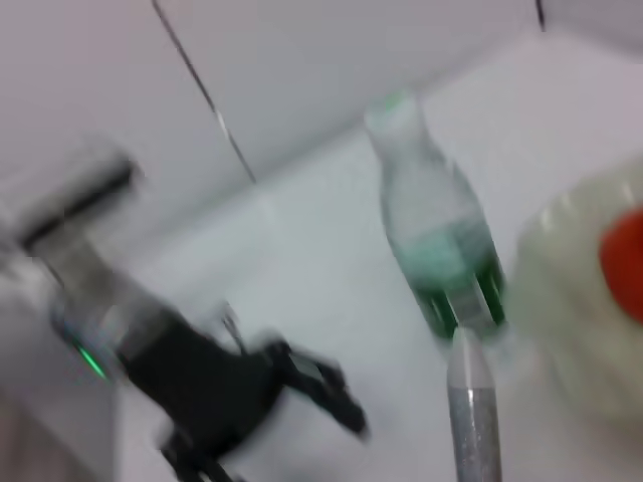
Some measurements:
**Question:** Where along the depth axis is the spot at pixel x=115, y=18, counting from the camera? Say it as you would aloud.
**Answer:** sixty-five centimetres

**Question:** Where along the depth axis is the spot at pixel x=549, y=52, counting from the camera? Say it as you would aloud.
**Answer:** seventy centimetres

**Question:** Where along the depth axis is the spot at pixel x=415, y=363, counting from the camera? Say it as you would aloud.
**Answer:** forty-four centimetres

**Question:** Where along the depth axis is the spot at pixel x=387, y=459, counting from the camera? Say it as you would aloud.
**Answer:** thirty-nine centimetres

**Question:** Where along the depth axis is the spot at pixel x=370, y=84, counting from the camera? Say it as you would aloud.
**Answer:** seventy-five centimetres

**Question:** Where along the depth axis is the spot at pixel x=319, y=345, counting from the camera? Say it as you would aloud.
**Answer:** forty-nine centimetres

**Question:** Range to the spot at pixel x=66, y=233? Say it as you would aloud.
**Answer:** thirty-three centimetres

**Question:** Find the distance between the spot at pixel x=370, y=84 and the spot at pixel x=115, y=18. Say it as you would aloud.
**Answer:** thirty centimetres

